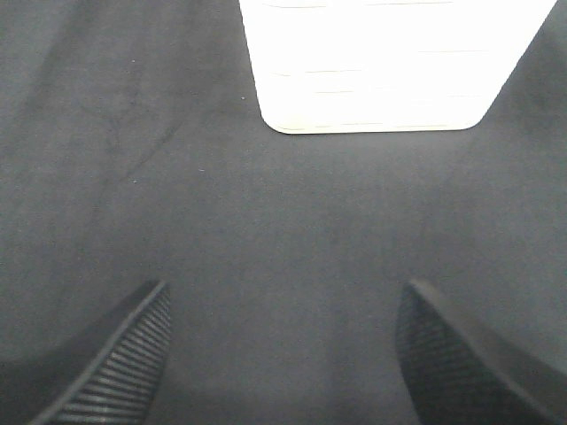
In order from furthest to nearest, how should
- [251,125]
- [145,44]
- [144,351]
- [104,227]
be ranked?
[145,44], [251,125], [104,227], [144,351]

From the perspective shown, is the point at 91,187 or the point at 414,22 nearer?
the point at 414,22

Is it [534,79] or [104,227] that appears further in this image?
[534,79]

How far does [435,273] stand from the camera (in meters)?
0.347

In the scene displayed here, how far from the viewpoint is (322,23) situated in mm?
310

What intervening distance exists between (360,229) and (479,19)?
0.580ft

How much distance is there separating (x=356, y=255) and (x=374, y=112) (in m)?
0.132

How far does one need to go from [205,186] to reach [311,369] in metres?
0.179

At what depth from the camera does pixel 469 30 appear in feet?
1.046

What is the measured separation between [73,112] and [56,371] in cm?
42.7

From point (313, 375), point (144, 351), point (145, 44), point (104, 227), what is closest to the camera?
point (144, 351)

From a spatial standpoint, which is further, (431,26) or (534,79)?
(534,79)

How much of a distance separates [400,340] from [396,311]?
22.4cm

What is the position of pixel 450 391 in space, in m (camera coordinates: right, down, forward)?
(0.034, 0.039, 0.090)

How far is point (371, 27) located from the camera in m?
0.314

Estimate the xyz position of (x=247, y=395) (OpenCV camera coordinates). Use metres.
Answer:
(-0.024, 0.134, 0.302)

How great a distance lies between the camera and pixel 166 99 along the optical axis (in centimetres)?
45.6

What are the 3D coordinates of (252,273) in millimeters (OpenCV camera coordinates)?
(-25, 60, 350)

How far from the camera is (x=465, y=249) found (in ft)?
1.174

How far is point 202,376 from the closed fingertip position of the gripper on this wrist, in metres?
0.218

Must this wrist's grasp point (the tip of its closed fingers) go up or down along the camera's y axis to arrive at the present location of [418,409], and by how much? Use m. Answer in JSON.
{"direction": "down", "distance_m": 0.020}

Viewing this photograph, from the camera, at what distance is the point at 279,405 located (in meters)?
0.298

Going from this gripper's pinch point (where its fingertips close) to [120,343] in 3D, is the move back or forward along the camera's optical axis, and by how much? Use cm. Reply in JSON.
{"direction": "back", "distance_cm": 3.4}

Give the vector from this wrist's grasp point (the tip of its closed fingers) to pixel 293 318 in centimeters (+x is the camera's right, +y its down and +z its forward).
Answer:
(0.7, 5.9, 20.9)

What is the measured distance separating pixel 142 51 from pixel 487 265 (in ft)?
1.345

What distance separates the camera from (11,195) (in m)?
0.394

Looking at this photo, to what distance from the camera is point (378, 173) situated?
15.75 inches
